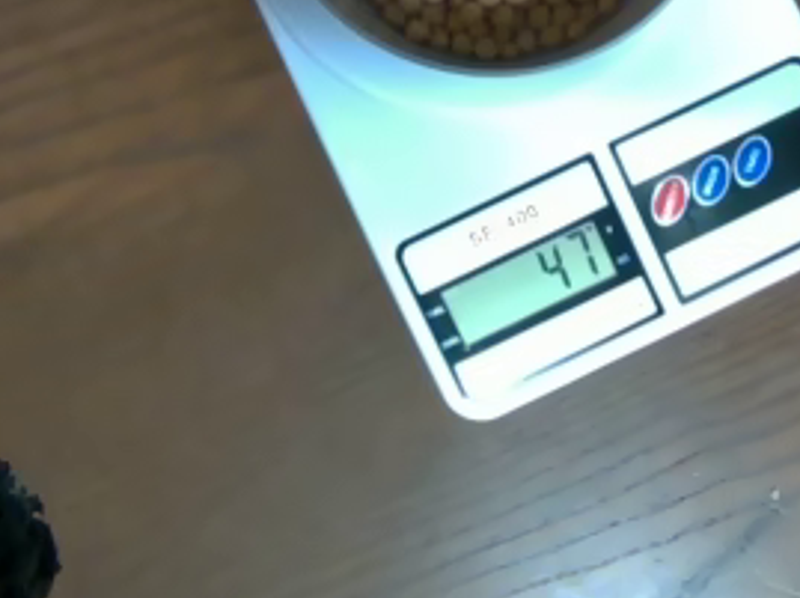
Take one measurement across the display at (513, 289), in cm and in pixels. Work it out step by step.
True size ≈ 5.1 cm
Endpoints: (452, 320), (601, 247)
Size in the image = √((601 - 452)² + (320 - 247)²) = 166 px
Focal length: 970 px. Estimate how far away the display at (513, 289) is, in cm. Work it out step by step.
Distance from the camera = focal length × true size / size in the image = 970 × 5.1 / 166 = 29.8 cm
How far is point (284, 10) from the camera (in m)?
0.253
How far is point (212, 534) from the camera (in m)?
0.310
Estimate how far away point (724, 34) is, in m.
0.301
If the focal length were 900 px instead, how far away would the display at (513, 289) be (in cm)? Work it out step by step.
Distance from the camera = focal length × true size / size in the image = 900 × 5.1 / 166 = 27.7 cm
